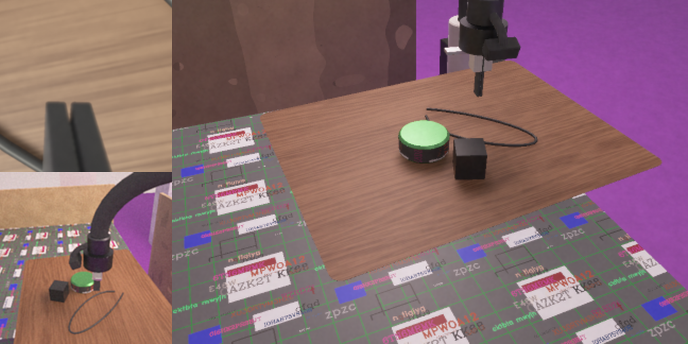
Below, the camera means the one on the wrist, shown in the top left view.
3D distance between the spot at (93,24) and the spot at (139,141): 5.1cm
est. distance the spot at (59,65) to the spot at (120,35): 2.4cm
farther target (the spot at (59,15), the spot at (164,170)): the spot at (164,170)
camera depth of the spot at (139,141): 18.5cm
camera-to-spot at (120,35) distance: 16.8cm
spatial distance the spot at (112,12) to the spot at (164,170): 6.9cm
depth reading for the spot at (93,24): 16.5cm
